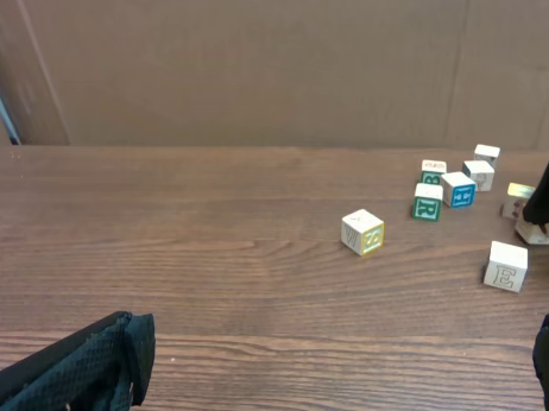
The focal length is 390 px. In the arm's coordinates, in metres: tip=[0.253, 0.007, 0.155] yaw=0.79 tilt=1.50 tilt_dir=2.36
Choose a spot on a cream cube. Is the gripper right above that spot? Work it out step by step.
Cream cube: at (477, 169)
Going straight down, the gripper lands: below the picture
Error right in the picture: about 0.188 m
Error up in the picture: about 0.375 m
Picture right, in the arm's axes = (cos(yaw), sin(yaw)) = (cos(0.79), sin(0.79)) = (0.704, 0.710)
Picture up, in the arm's axes = (-sin(yaw), cos(yaw)) = (-0.710, 0.704)
Move = error right * picture right + error up * picture up = 0.188 * (0.704, 0.710) + 0.375 * (-0.710, 0.704) = (-0.134, 0.397) m
New position = tip + move = (0.253, 0.007) + (-0.134, 0.397) = (0.119, 0.404) m
Length of the move = sqrt((-0.134)^2 + 0.397^2) = 0.419 m
Lined up (within 0.02 m)? 0.419 >= 0.02, so no
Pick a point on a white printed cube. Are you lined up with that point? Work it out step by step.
White printed cube: at (509, 257)
Going straight down, the gripper lands: below the picture
Error right in the picture: about 0.159 m
Error up in the picture: about 0.200 m
Picture right, in the arm's axes = (cos(yaw), sin(yaw)) = (cos(0.79), sin(0.79)) = (0.704, 0.710)
Picture up, in the arm's axes = (-sin(yaw), cos(yaw)) = (-0.710, 0.704)
Move = error right * picture right + error up * picture up = 0.159 * (0.704, 0.710) + 0.200 * (-0.710, 0.704) = (-0.030, 0.254) m
New position = tip + move = (0.253, 0.007) + (-0.030, 0.254) = (0.223, 0.261) m
Length of the move = sqrt((-0.030)^2 + 0.254^2) = 0.256 m
Lined up (within 0.02 m)? 0.256 >= 0.02, so no
